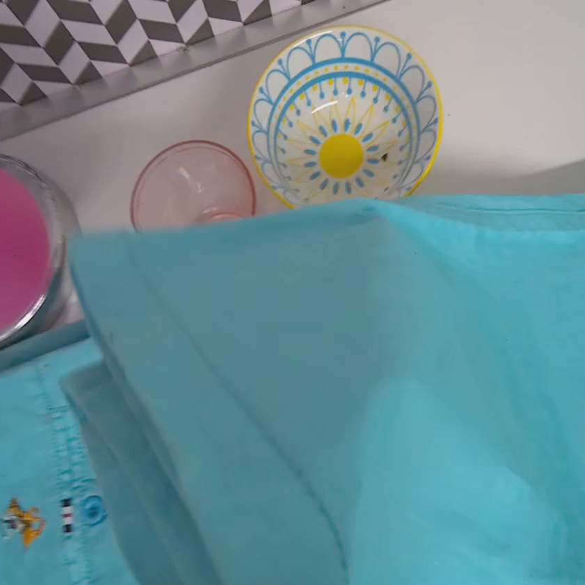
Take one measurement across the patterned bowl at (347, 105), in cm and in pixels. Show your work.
True span ~ 12.7 cm
Edge pixels: (249, 122), (440, 107)
Span in pixels = sqrt((440 - 249)**2 + (122 - 107)**2) = 192 px
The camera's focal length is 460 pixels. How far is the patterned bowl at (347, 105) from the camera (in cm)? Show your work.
Depth = focal length * true span / span in pixels = 460 * 12.7 / 192 = 30.4 cm
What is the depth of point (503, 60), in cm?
35.4
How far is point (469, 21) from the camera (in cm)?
36.2
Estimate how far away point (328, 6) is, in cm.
37.1
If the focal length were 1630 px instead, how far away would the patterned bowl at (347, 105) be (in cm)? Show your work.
Depth = focal length * true span / span in pixels = 1630 * 12.7 / 192 = 107.8 cm
